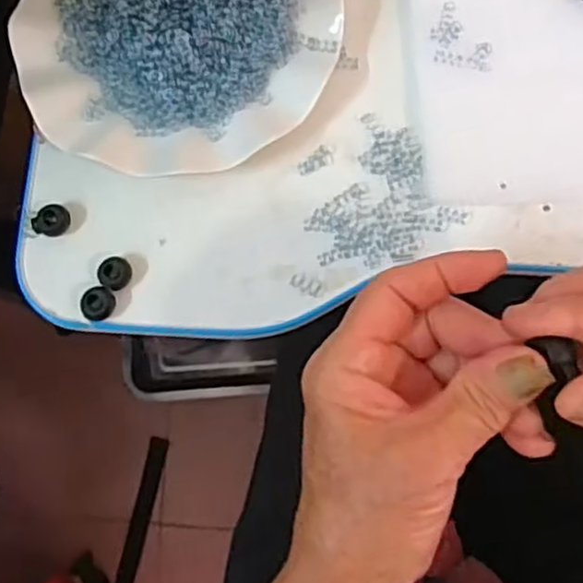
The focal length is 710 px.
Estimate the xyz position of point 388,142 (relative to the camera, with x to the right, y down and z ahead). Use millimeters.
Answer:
(54, -84, 392)

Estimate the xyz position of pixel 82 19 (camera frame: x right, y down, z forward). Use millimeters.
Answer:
(-121, -156, 388)

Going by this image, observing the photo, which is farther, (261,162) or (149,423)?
(149,423)

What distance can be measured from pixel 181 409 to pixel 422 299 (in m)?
0.787

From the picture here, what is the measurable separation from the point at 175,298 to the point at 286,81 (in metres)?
0.133

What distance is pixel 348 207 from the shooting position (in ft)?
1.271

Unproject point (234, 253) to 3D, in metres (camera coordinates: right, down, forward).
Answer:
(-0.031, -0.022, 0.387)

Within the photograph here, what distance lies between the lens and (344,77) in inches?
15.71

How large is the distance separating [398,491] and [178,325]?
164 millimetres

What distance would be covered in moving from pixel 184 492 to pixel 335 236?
0.718 m

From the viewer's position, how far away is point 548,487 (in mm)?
468

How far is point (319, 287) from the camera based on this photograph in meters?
0.382

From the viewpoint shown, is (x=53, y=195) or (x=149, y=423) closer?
(x=53, y=195)

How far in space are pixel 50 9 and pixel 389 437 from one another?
302mm

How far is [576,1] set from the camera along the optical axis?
0.392 metres

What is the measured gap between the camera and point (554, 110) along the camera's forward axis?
1.262 feet

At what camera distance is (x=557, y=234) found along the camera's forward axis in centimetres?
38.8

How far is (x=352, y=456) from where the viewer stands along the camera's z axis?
10.61 inches

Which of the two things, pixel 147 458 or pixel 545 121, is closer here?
pixel 545 121

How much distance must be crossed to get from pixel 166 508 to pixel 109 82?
748 mm

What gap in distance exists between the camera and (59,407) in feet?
3.414
